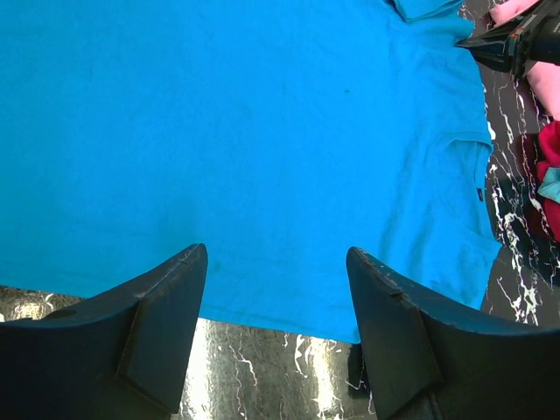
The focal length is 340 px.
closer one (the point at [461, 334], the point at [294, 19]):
The point at [461, 334].
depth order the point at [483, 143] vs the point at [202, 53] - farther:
The point at [483, 143].
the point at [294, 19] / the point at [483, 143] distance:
31.9 cm.
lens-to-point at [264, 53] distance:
37.7 cm.
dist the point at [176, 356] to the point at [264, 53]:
34.9 cm.
